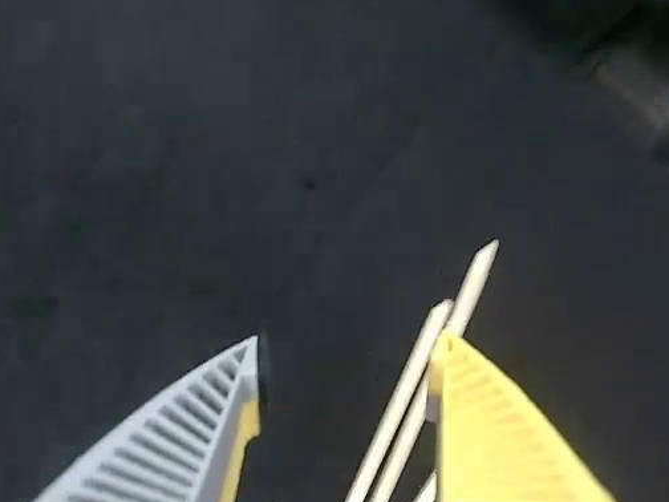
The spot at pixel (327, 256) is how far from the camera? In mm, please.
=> 284 mm.
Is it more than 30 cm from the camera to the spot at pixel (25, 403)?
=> No.
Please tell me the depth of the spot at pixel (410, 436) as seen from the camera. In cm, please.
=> 27.6 cm.
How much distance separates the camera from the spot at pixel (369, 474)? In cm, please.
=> 26.6 cm.
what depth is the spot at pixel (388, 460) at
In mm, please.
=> 270 mm.
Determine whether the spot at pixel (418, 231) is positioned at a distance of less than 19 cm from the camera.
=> No.
